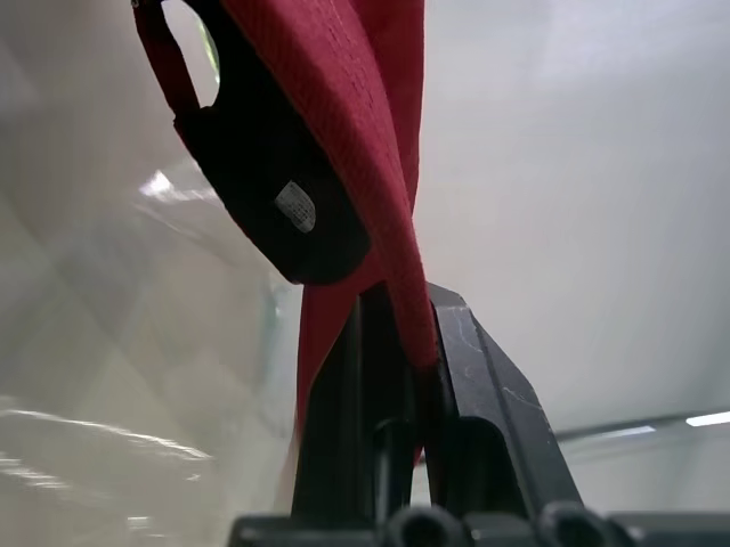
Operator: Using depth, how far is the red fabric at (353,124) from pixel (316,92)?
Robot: 6 mm
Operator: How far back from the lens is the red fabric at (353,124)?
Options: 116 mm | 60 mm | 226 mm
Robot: 60 mm
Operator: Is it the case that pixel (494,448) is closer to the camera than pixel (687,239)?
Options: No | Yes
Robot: Yes
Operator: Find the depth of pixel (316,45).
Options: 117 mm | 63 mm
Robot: 63 mm
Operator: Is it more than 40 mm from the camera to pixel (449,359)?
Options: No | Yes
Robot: Yes
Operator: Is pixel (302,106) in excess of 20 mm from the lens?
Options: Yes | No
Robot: Yes
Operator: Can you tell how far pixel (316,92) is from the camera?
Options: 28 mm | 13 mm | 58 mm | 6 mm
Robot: 58 mm
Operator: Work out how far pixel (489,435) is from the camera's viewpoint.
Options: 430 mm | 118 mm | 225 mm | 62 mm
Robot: 62 mm
